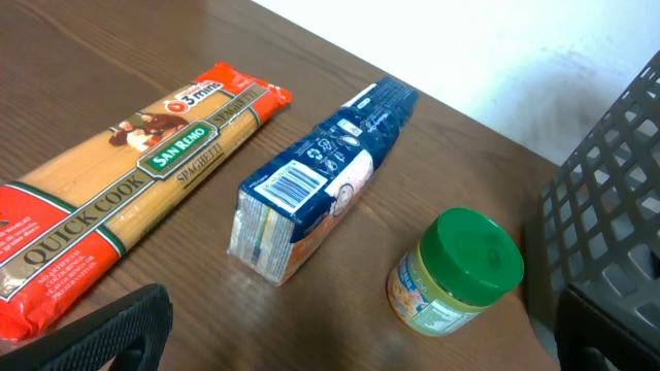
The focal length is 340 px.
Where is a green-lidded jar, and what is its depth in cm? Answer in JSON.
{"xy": [452, 276], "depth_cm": 21.5}
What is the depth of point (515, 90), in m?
0.523
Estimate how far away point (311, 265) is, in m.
0.273
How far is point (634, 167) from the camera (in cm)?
25.9
